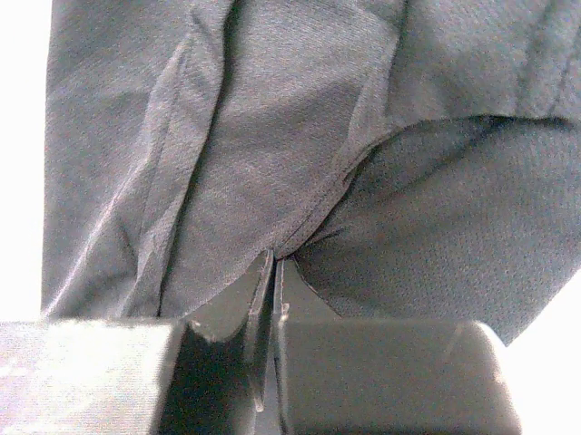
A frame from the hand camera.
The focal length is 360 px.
[INFO] which farther the point at column 152, row 162 vs the point at column 341, row 98: the point at column 152, row 162
[INFO] the point at column 120, row 181 to the point at column 469, row 306 dist: 16.9 centimetres
[INFO] the point at column 171, row 30 distance to camera: 15.0 centimetres
